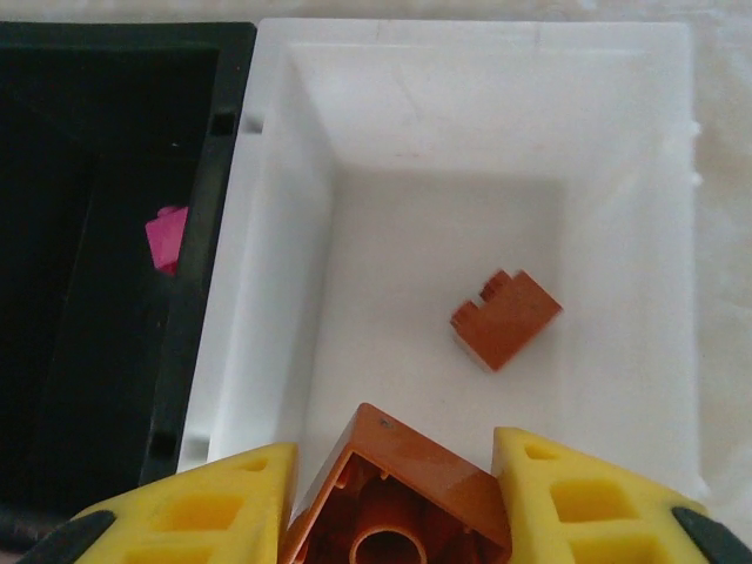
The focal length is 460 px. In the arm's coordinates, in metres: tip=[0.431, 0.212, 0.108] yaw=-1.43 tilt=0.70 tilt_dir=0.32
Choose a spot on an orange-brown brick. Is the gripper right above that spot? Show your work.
Orange-brown brick: at (400, 499)
Spot straight below the gripper: (379, 461)
Offset right in the picture ≈ 0.006 m
Offset up in the picture ≈ -0.004 m
Picture right, in the arm's axes = (cos(yaw), sin(yaw)) = (cos(-1.43), sin(-1.43)) = (0.140, -0.990)
Picture up, in the arm's axes = (-sin(yaw), cos(yaw)) = (0.990, 0.140)
Move = offset right · picture right + offset up · picture up = 0.006 · (0.140, -0.990) + (-0.004) · (0.990, 0.140) = (-0.003, -0.006) m
Target = tip + move = (0.431, 0.212) + (-0.003, -0.006) = (0.428, 0.206) m
Distance to move = √((-0.003)² + (-0.006)²) = 0.007 m
Lined up (within 0.02 m)? 0.007 < 0.02, so yes
